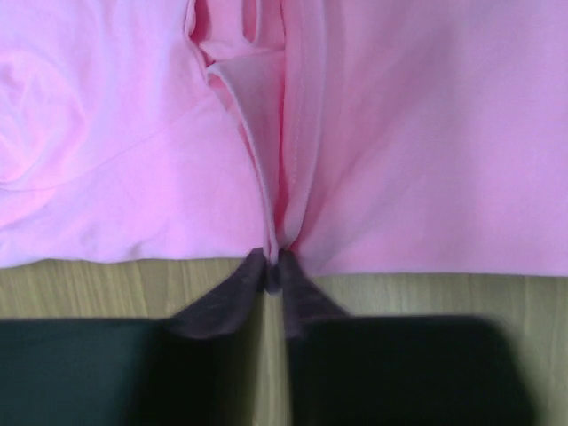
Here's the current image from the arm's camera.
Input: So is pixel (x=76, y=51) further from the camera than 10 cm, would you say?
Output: yes
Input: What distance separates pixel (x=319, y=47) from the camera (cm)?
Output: 16.1 cm
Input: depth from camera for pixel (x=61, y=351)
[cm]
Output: 3.2 cm
